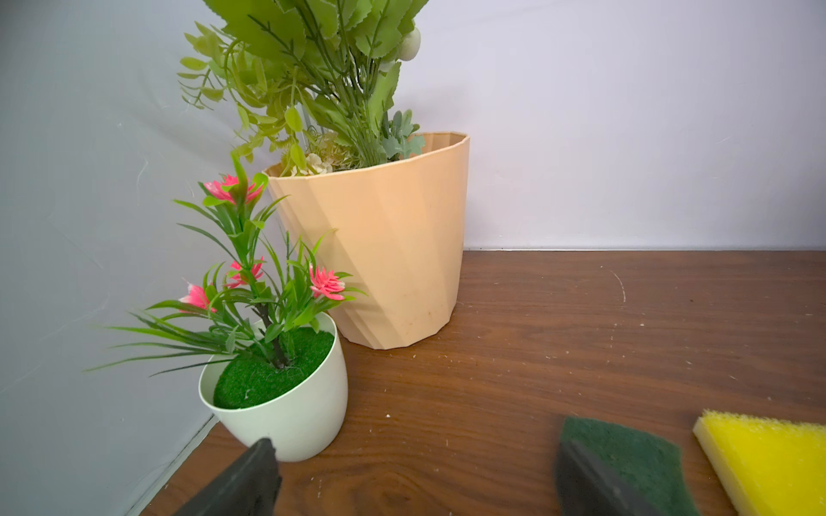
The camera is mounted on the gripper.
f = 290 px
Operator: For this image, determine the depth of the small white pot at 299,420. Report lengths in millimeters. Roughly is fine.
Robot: Approximately 198 mm.
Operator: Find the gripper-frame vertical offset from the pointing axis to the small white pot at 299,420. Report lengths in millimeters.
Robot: 82 mm down.
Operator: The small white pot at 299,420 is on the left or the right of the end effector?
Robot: Left.
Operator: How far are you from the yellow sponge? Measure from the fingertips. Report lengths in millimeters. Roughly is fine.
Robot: Approximately 232 mm.
